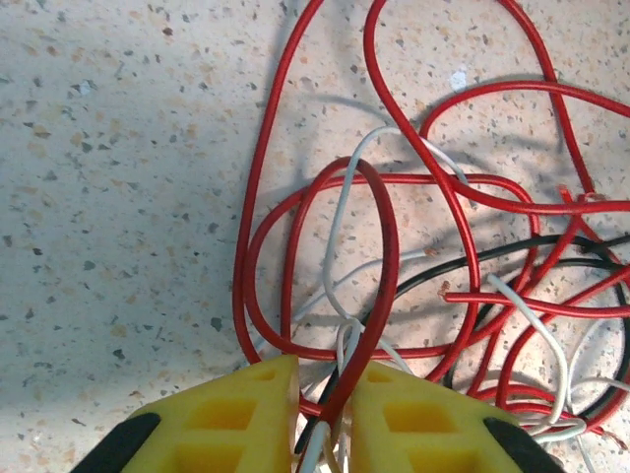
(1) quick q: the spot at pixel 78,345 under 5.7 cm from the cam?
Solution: No
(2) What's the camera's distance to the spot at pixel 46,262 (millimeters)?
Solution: 102 mm
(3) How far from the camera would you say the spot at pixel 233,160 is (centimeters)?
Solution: 11.5 cm
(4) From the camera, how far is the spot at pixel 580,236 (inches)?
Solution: 5.9 in
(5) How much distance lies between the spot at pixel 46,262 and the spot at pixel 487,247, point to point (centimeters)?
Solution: 14.1 cm
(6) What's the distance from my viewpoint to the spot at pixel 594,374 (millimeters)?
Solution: 159 mm
